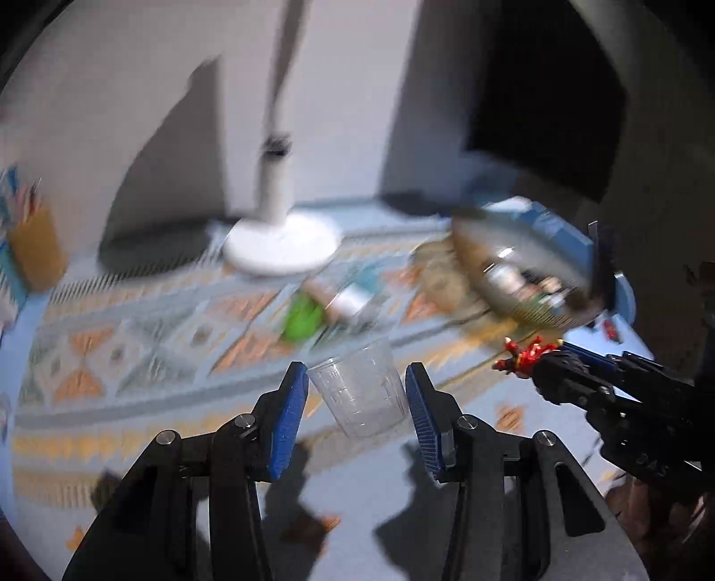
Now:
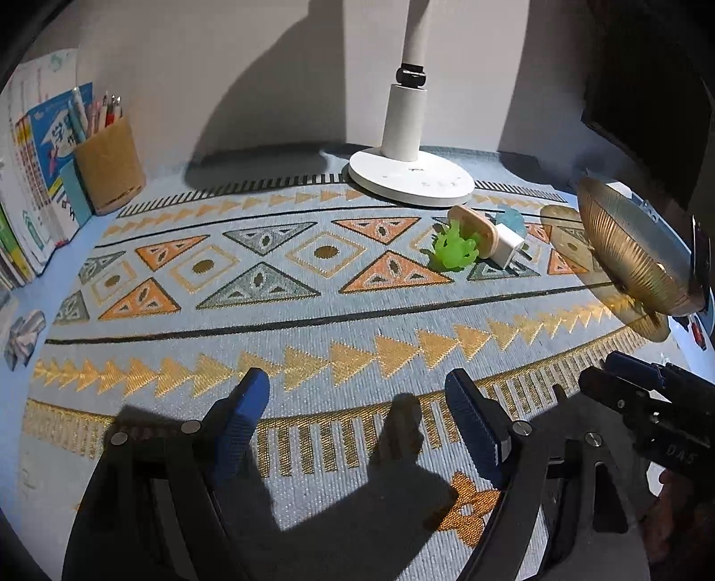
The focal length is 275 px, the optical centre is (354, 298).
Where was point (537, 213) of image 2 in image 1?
[410, 255]
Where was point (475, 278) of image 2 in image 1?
[322, 343]
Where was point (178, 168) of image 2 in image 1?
[92, 251]
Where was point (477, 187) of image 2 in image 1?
[346, 241]
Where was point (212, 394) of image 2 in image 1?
[136, 453]
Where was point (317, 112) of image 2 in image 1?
[202, 186]
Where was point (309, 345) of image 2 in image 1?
[190, 415]
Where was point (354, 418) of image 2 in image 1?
hidden
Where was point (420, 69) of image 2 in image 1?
[287, 136]
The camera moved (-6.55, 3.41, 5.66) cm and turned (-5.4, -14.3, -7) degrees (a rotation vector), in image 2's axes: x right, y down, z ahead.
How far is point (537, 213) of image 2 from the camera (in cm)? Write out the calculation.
Same point in image 1: (410, 255)
Lens distortion: too large to triangulate
Depth by eye ≈ 30.4 cm
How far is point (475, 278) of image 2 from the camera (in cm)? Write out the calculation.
Same point in image 1: (322, 343)
Lens distortion: too large to triangulate
Depth by eye ≈ 20.3 cm
